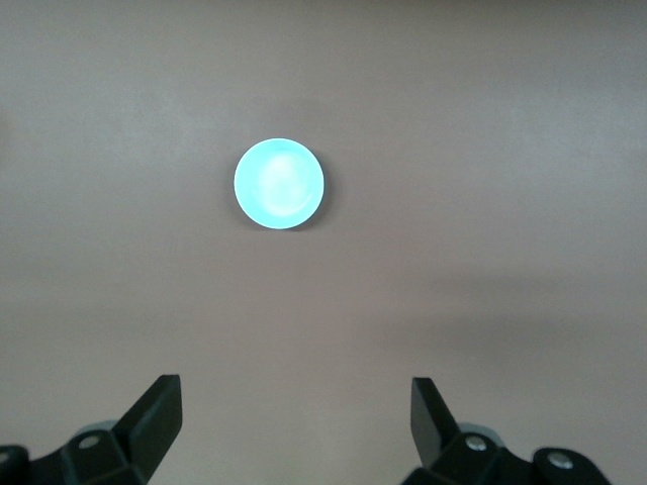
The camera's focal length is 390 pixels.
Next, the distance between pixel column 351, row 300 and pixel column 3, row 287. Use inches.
21

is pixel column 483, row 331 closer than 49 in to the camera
yes

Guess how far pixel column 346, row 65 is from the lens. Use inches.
21

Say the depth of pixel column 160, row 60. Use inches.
21

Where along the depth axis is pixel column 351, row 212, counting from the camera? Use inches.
22

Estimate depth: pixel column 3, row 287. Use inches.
23

